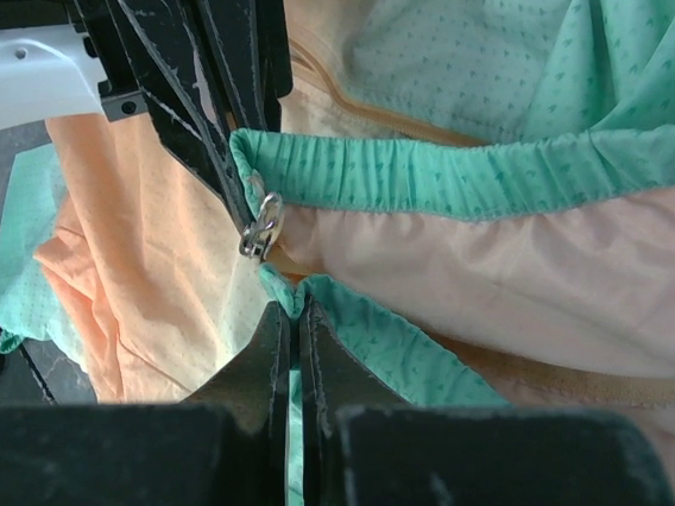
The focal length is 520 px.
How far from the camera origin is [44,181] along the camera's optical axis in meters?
0.477

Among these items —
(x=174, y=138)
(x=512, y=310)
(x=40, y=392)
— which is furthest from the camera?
(x=40, y=392)

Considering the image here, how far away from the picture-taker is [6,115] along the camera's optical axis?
0.939 feet

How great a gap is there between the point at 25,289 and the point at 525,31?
0.465 meters

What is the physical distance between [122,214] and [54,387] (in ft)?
0.671

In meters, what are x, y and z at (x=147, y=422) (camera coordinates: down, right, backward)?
(0.011, -0.013, -0.033)

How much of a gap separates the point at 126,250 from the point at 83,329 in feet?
0.253

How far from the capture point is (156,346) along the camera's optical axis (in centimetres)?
32.4

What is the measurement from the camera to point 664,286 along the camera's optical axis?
0.134 meters

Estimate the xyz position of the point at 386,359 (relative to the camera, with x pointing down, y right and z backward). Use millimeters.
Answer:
(32, 15, -157)

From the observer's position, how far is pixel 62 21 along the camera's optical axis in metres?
0.253

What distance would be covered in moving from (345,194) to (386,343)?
0.047 m

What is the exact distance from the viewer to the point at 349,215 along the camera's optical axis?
0.158 m

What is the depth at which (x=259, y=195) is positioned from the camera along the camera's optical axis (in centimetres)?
15.3

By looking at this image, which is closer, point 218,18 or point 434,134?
point 218,18

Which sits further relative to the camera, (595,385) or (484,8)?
(484,8)

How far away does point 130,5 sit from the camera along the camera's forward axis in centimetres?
15.0

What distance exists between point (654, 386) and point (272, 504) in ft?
0.487

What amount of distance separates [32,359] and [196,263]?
0.953 ft

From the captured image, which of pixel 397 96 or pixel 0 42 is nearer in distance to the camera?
pixel 397 96

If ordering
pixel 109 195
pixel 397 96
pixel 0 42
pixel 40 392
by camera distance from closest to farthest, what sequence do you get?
1. pixel 397 96
2. pixel 0 42
3. pixel 109 195
4. pixel 40 392

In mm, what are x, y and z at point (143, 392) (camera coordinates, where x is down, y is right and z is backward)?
(90, -126, -323)

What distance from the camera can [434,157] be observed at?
0.142m
